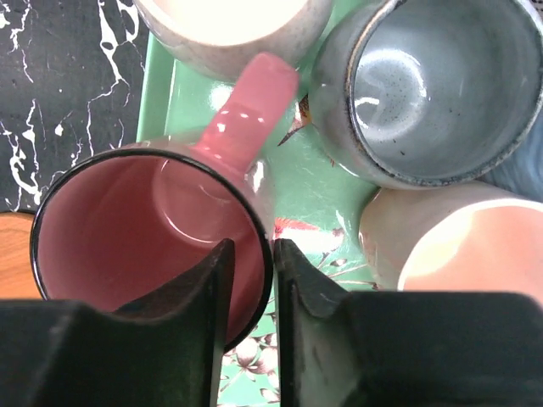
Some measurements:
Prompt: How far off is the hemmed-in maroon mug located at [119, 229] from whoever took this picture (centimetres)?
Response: 15.6

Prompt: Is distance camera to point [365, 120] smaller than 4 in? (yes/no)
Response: no

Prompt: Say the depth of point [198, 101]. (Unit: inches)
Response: 8.4

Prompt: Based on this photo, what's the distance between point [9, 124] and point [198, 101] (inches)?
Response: 5.1

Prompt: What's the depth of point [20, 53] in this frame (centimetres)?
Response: 21.0

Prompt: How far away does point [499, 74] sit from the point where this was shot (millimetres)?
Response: 151

